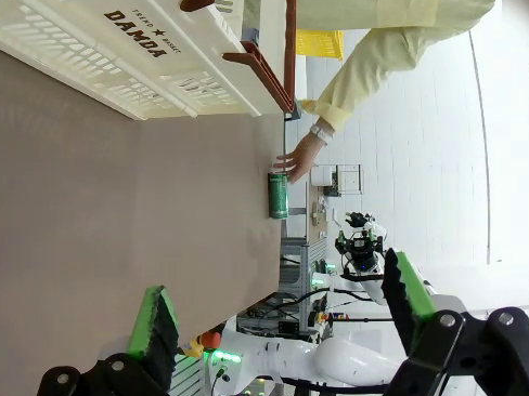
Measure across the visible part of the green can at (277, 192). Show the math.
Actual size ≈ 13.0 cm
Edge pixels: (277, 173), (279, 218)
Size in pixels = √((279 − 277)² + (218 − 173)²) = 45 px
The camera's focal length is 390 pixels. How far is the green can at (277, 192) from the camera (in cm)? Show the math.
Depth = focal length × actual size / size in pixels = 390 × 13.0 / 45 = 112.7 cm
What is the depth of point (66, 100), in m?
0.37
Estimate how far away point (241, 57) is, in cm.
30.2
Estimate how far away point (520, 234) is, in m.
3.49
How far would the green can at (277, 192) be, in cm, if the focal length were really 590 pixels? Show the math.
Depth = focal length × actual size / size in pixels = 590 × 13.0 / 45 = 170.4 cm
